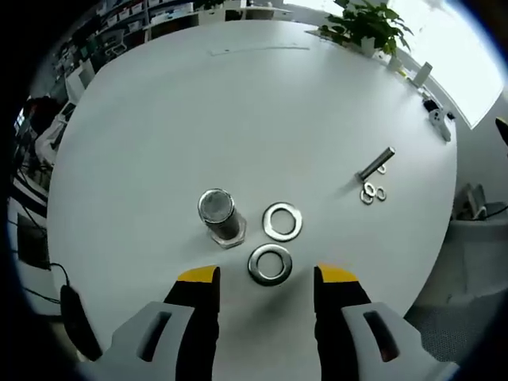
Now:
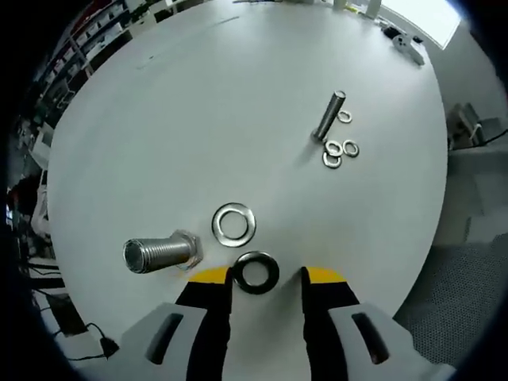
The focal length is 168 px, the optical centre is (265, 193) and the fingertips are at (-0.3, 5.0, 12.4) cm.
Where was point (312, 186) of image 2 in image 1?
[348, 213]
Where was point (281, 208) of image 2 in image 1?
[323, 221]
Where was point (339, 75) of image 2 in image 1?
[382, 133]
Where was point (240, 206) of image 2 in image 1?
[293, 208]
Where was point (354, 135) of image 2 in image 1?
[385, 184]
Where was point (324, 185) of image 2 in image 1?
[356, 216]
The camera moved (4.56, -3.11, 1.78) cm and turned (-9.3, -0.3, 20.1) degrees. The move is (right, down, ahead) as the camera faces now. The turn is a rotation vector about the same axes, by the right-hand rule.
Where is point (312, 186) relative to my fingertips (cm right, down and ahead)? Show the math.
Same point in image 1: (348, 213)
Lens distortion: too large to triangulate
Depth by eye ≈ 14.2 cm
Right of the camera = (x - centre x) × depth / focal length = (312 - 265) × 14.2 / 168 = 4.0 cm
Down from the camera = (y - centre y) × depth / focal length = (186 - 193) × 14.2 / 168 = -0.6 cm
Offset = (right, down, depth) - fingertips = (4.0, -0.6, 14.2) - (-0.3, 5.0, 12.4) = (4.3, -5.6, 1.8) cm
Would closing now pinch that exact spot? no
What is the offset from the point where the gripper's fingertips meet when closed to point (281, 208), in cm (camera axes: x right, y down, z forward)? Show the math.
Same point in image 1: (323, 221)
Lens distortion: too large to triangulate
Depth by eye ≈ 13.8 cm
Right of the camera = (x - centre x) × depth / focal length = (281 - 265) × 13.8 / 168 = 1.3 cm
Down from the camera = (y - centre y) × depth / focal length = (208 - 193) × 13.8 / 168 = 1.2 cm
Offset = (right, down, depth) - fingertips = (1.3, 1.2, 13.8) - (-0.3, 5.0, 12.4) = (1.6, -3.8, 1.4) cm
Would closing now pinch that exact spot? no
